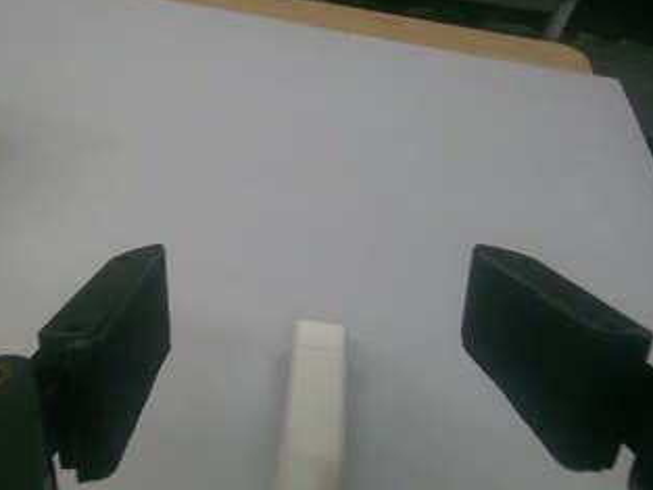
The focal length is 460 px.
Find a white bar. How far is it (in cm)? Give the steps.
Pixel: (316, 401)
Endpoints: (286, 407), (344, 409)
Size in pixels = sqrt((344 - 286)**2 + (409 - 407)**2) = 58 px
True size ~ 1.8 cm
Distance from the camera = focal length * true size / size in pixels = 460 * 1.8 / 58 = 14.3 cm
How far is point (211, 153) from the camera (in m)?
0.25
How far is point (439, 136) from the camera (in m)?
0.27
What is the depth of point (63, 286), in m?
0.19
